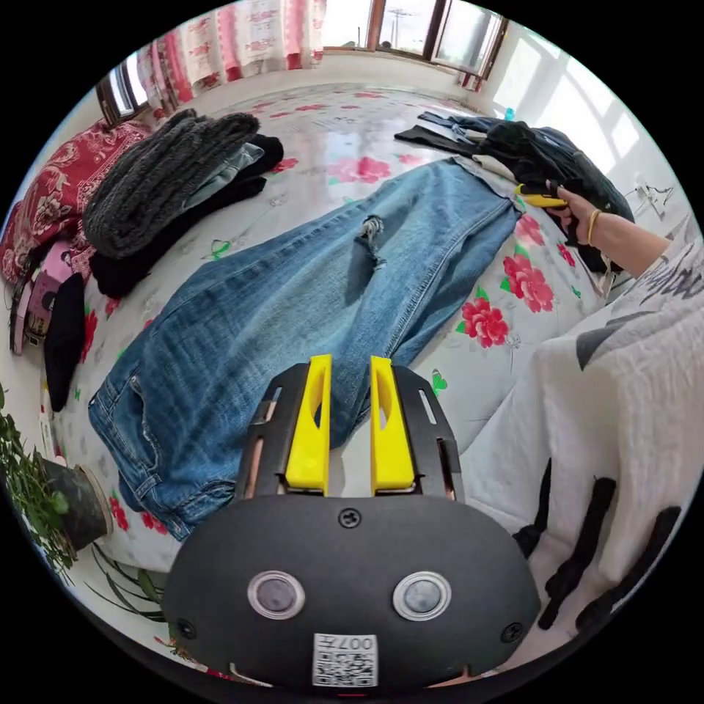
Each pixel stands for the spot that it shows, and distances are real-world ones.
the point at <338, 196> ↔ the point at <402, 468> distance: 38.9 centimeters
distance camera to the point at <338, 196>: 29.0 centimeters
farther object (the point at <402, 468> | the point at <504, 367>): The point at <504, 367>
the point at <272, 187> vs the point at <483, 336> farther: The point at <272, 187>
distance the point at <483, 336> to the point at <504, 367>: 5.0 centimeters
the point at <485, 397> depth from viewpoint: 21.6 centimeters
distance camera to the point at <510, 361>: 22.9 centimeters
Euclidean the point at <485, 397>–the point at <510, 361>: 6.7 centimeters
